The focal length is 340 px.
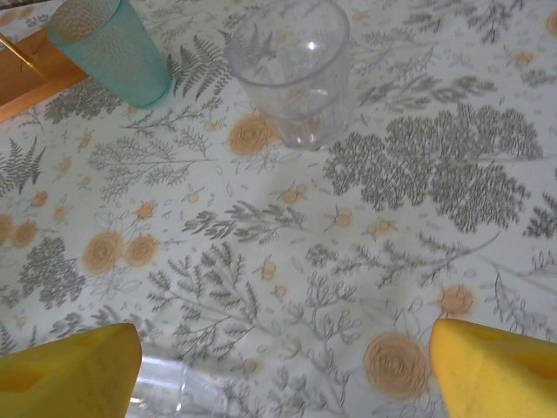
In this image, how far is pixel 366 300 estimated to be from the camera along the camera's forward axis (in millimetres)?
232

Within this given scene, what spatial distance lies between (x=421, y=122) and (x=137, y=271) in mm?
267

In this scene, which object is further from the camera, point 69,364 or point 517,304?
point 517,304

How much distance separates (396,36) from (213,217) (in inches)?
9.36

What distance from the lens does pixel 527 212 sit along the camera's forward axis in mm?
226

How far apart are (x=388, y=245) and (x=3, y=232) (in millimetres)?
384

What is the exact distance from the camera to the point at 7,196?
1.227 ft

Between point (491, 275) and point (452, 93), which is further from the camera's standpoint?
point (452, 93)

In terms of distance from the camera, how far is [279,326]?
0.240 meters

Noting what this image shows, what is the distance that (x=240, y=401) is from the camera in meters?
0.228

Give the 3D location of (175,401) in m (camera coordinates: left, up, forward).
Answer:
(0.075, -0.137, 0.239)

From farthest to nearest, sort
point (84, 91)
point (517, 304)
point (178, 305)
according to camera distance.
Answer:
point (84, 91) > point (178, 305) > point (517, 304)

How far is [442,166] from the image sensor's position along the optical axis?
25.4 cm

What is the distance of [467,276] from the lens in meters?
0.221

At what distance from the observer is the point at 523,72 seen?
267mm

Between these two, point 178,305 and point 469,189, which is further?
point 178,305

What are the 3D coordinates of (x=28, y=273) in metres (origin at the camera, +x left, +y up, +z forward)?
(0.243, -0.062, 0.322)

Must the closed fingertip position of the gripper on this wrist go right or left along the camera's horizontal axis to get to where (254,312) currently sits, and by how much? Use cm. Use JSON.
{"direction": "left", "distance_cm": 2.1}

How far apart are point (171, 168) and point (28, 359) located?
268 mm

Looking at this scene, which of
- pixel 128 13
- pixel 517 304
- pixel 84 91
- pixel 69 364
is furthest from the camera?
pixel 84 91

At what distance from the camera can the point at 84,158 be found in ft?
1.195

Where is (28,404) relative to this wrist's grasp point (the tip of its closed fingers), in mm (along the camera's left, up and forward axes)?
(43, 3, -37)

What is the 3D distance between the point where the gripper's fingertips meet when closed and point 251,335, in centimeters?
16.1

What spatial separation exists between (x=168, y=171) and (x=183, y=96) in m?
0.092

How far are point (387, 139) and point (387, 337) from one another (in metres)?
0.151

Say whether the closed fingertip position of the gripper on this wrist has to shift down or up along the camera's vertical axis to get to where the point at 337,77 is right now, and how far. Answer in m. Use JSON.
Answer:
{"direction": "up", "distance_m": 0.120}

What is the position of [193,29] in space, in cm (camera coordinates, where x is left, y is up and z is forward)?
(10.4, 21.4, 40.2)
